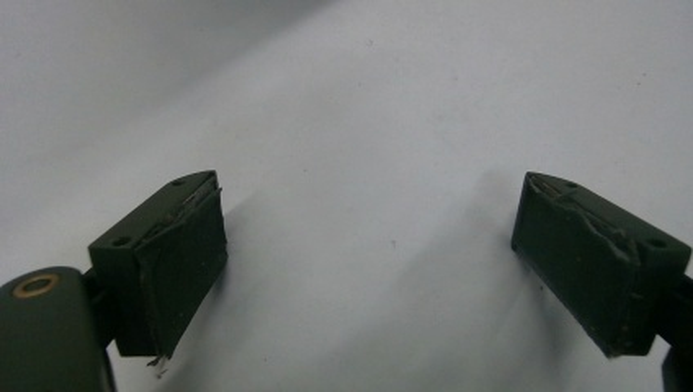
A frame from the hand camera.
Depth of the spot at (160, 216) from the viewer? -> 6.8 centimetres
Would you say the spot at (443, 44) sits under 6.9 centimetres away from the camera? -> Nope
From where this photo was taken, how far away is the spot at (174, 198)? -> 7.5 centimetres
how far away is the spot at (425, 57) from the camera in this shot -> 13.3 centimetres
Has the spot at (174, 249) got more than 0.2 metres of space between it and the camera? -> Nope
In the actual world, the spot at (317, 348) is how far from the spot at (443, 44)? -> 11.6 centimetres
